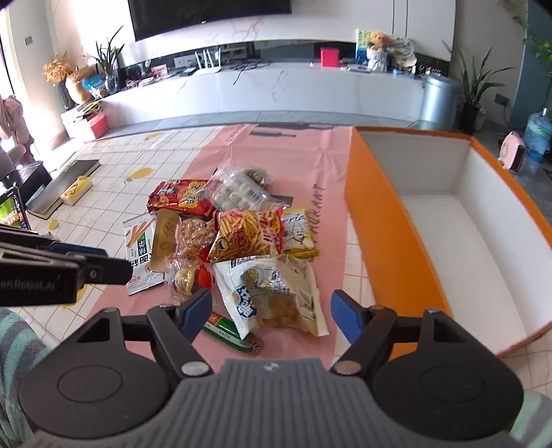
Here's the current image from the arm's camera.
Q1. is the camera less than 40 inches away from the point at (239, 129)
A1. Yes.

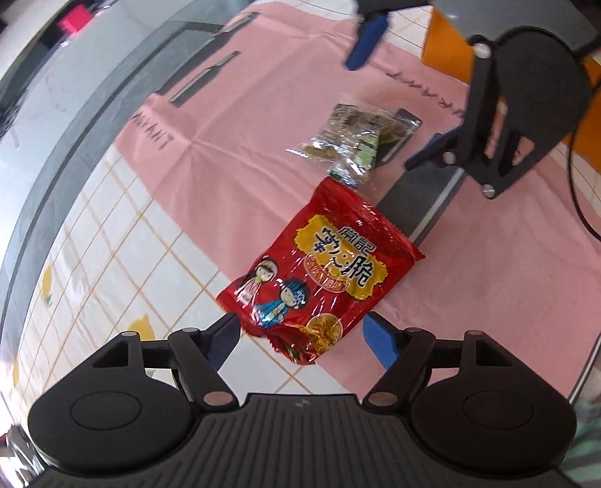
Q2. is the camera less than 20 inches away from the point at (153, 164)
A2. Yes.

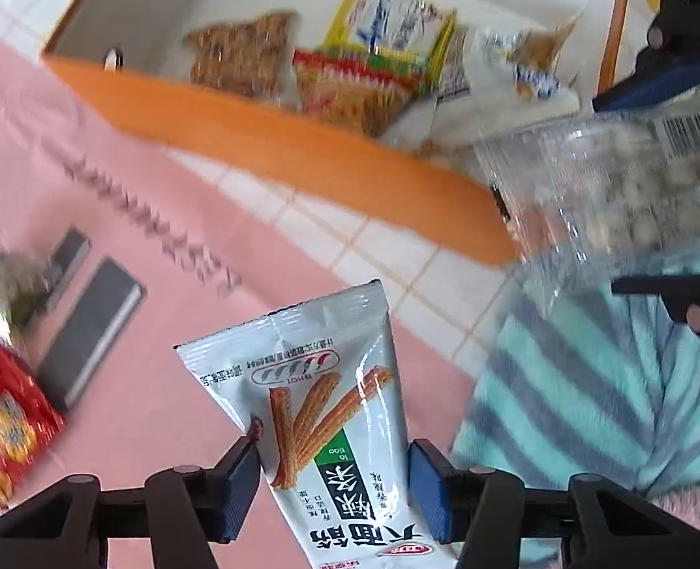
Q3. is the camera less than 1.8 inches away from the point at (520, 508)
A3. No.

